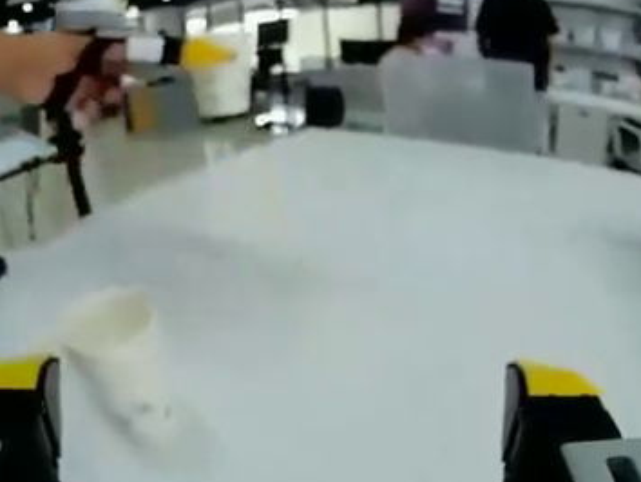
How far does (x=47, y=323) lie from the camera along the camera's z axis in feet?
1.219

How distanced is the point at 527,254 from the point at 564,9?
4741mm

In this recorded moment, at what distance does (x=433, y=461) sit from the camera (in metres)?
0.243

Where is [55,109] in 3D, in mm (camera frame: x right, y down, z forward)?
(-263, -126, 298)

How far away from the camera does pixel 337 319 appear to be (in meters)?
0.402

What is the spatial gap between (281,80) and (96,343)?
530.6cm

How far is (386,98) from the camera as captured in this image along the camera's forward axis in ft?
3.803

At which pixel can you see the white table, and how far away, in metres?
(440,299), 0.421 metres

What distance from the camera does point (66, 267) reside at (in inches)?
19.23

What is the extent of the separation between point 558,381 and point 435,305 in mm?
333

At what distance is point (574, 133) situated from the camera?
2.159m

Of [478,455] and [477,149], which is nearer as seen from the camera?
[478,455]

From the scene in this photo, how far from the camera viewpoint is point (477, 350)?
34.4cm

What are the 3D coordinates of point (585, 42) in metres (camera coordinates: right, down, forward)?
(3.288, -2.200, 3.313)

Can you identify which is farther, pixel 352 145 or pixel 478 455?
pixel 352 145

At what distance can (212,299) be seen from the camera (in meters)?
0.435

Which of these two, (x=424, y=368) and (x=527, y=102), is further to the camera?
(x=527, y=102)

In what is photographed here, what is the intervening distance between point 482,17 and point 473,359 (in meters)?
2.276
